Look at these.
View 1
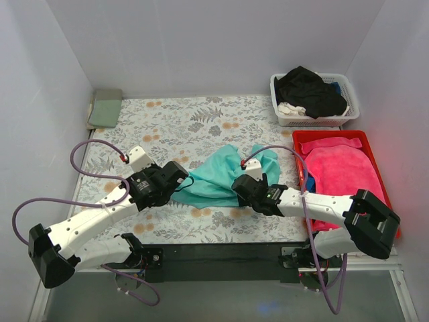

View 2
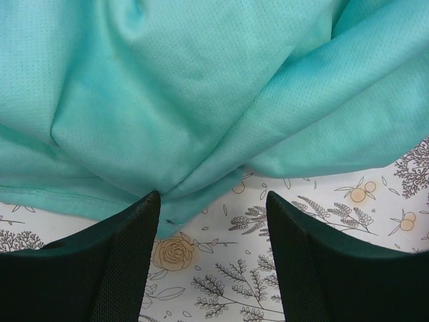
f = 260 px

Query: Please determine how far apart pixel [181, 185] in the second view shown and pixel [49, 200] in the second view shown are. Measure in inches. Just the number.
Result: 3.5
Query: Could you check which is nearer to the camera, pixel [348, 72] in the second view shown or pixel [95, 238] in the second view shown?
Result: pixel [95, 238] in the second view shown
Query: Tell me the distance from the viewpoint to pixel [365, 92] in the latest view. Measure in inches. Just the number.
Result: 5.2
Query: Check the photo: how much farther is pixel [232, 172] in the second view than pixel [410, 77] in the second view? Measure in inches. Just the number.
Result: 2.1
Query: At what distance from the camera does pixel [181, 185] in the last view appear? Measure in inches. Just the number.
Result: 6.1
